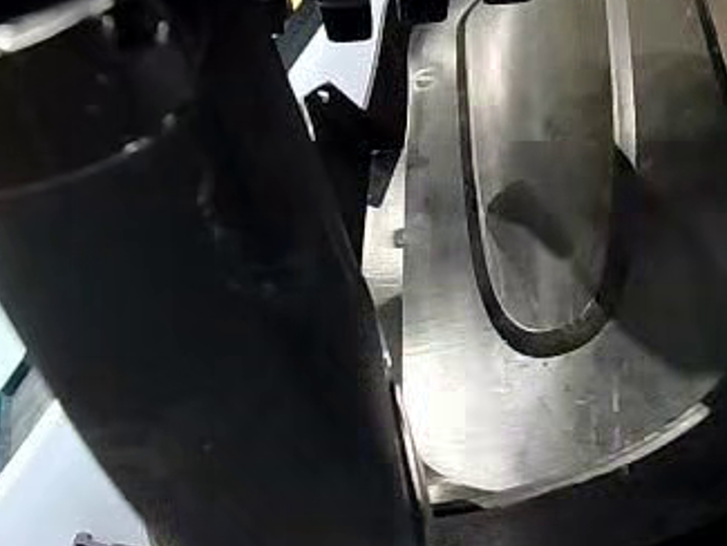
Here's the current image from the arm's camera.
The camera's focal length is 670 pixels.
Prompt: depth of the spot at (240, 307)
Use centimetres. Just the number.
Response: 6

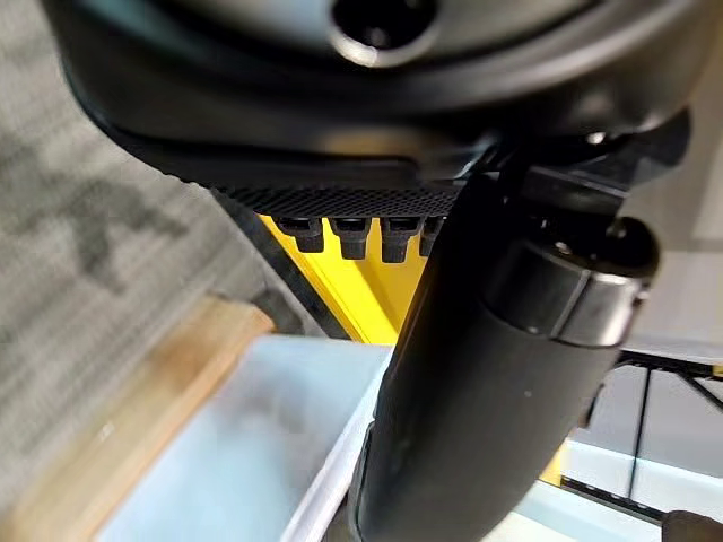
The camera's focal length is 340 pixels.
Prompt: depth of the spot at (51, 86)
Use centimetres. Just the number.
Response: 52

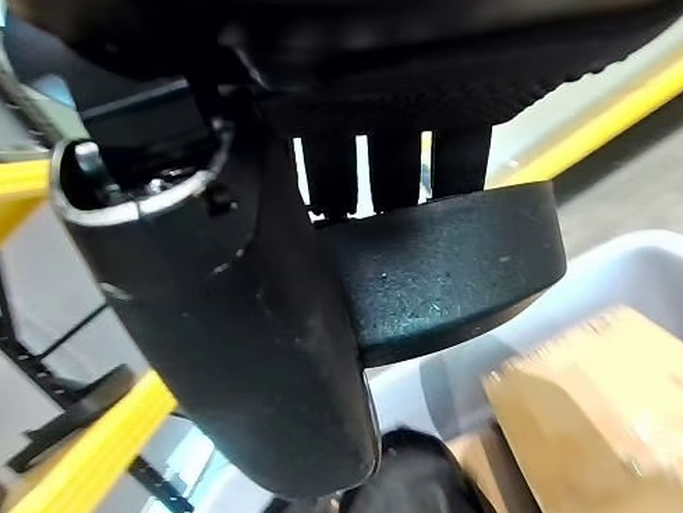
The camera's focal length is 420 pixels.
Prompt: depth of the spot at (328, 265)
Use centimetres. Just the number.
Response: 7

